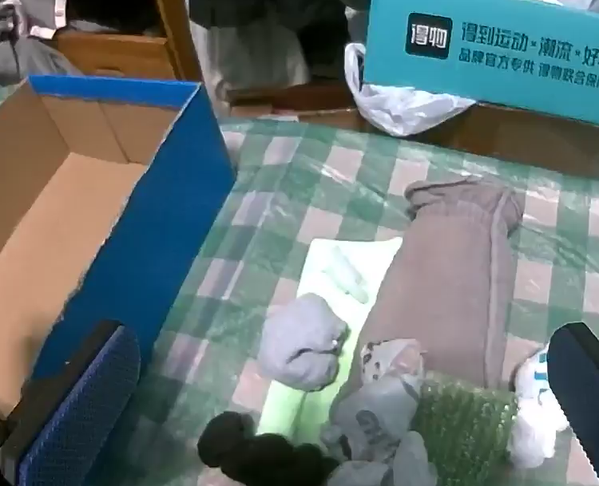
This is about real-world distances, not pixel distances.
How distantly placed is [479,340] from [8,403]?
0.371m

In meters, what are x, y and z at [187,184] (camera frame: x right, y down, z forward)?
(-0.087, -0.044, 0.373)

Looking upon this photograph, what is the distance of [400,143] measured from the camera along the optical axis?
0.433 metres

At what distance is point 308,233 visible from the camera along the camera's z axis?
400mm

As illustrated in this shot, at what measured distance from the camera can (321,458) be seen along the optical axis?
0.274 meters

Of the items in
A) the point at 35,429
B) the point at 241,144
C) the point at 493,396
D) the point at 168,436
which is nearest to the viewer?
the point at 35,429

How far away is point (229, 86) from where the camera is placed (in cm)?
88.0

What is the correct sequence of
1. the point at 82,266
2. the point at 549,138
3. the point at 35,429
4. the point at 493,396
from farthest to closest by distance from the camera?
1. the point at 549,138
2. the point at 82,266
3. the point at 493,396
4. the point at 35,429

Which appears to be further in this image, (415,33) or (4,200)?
(415,33)

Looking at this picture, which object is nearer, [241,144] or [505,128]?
[241,144]

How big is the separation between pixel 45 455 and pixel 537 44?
22.43 inches

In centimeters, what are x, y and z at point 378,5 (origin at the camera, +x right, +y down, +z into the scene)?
(8.8, -27.2, 51.5)

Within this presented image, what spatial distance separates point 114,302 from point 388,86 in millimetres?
414

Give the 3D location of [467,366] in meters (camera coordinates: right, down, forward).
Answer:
(0.108, 0.083, 0.303)

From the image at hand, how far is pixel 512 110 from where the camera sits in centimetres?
54.3

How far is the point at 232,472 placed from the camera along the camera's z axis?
0.908 ft

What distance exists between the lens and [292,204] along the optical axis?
16.23 inches

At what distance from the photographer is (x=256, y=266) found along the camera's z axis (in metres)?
0.381

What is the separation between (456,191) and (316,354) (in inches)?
5.97

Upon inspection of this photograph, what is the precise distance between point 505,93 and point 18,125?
54.3 centimetres

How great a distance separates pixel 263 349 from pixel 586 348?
0.256 metres

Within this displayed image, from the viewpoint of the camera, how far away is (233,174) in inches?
17.51

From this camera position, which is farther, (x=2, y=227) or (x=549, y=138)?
(x=549, y=138)
